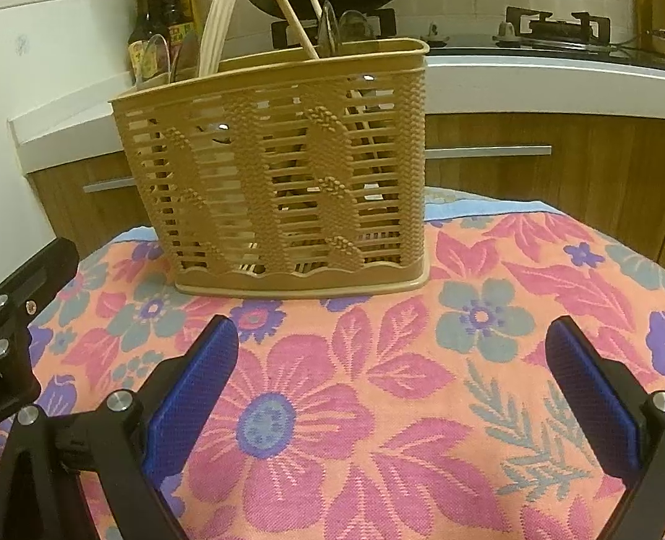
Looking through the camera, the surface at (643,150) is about 332 millimeters away.
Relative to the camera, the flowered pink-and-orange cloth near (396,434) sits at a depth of 165 millimeters.
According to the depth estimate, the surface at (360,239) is 221 millimeters from the camera.
